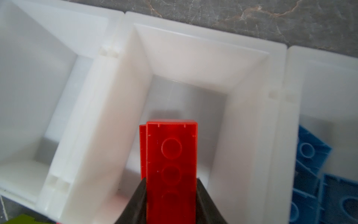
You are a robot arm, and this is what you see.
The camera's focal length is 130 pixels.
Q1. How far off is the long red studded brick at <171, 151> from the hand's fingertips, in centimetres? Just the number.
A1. 3.6

